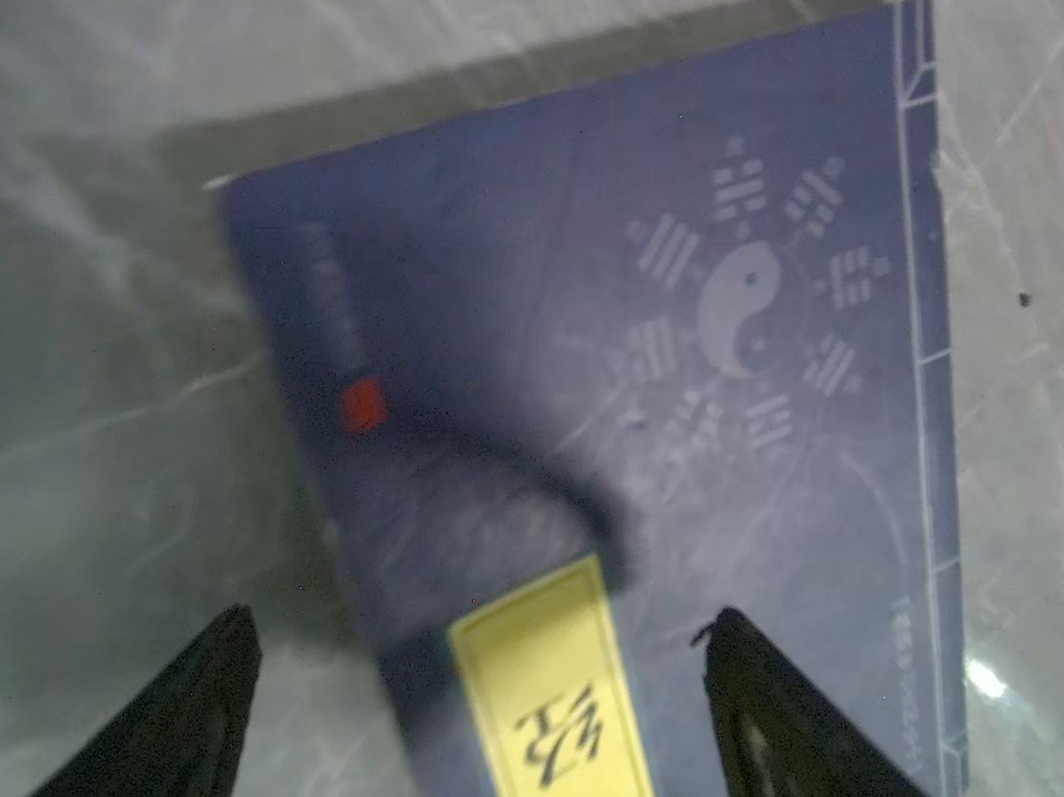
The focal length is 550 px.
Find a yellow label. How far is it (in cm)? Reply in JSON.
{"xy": [537, 652], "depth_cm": 10.1}
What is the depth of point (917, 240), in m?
0.108
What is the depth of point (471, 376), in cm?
9.1
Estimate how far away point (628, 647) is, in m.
0.107
